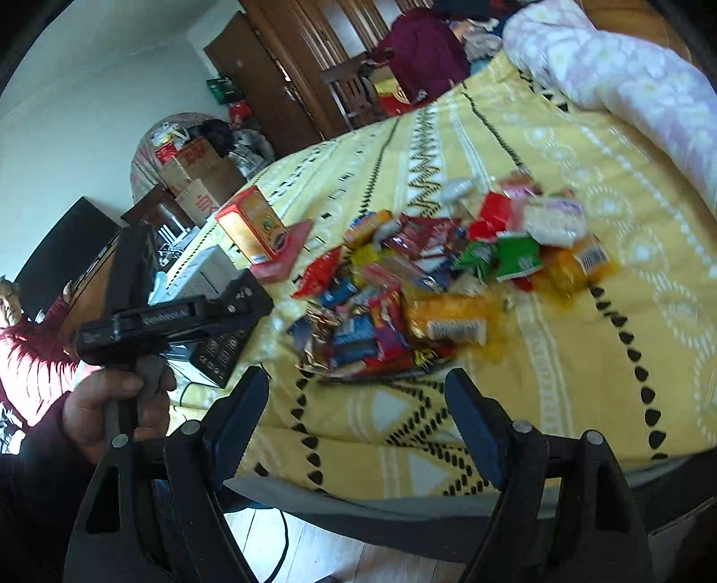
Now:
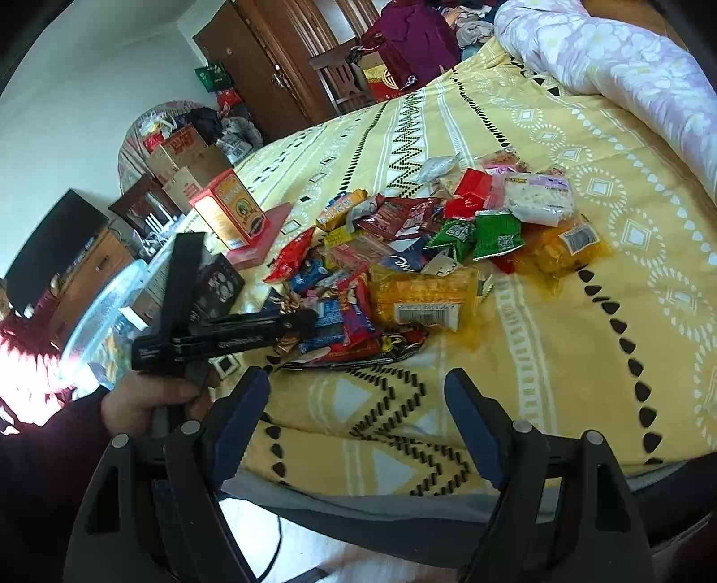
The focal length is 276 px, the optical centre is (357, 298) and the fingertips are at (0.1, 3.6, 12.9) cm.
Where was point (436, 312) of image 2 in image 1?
[468, 329]
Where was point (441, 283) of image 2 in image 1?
[469, 302]
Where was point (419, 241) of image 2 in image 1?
[445, 261]
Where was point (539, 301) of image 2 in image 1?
[556, 317]
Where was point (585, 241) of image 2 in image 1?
[596, 260]
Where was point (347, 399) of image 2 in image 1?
[385, 410]
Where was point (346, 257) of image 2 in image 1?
[378, 276]
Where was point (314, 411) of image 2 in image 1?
[353, 421]
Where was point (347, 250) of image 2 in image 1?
[379, 270]
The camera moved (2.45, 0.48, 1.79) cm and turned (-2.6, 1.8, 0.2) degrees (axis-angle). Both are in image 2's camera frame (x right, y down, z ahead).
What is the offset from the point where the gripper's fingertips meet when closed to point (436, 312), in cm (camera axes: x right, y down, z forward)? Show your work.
Match in image 1: (468, 329)
Lens distortion: too large to triangulate
Estimated depth ≈ 20.4 cm
Right of the camera ≈ 6.1 cm
Down from the camera ≈ 1.1 cm
From the fingertips = (right, down, depth) - fingertips = (6.1, 1.1, 20.4) - (0.1, 3.6, 12.9) = (6.0, -2.5, 7.5) cm
Between the fingers? no
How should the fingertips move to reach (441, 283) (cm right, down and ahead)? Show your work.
Match in image 1: (469, 302)
Lens distortion: too large to triangulate
Estimated depth ≈ 21.3 cm
Right of the camera ≈ 6.7 cm
Down from the camera ≈ -1.2 cm
From the fingertips = (right, down, depth) - fingertips = (6.7, -1.2, 21.3) - (0.1, 3.6, 12.9) = (6.6, -4.8, 8.4) cm
Between the fingers? no
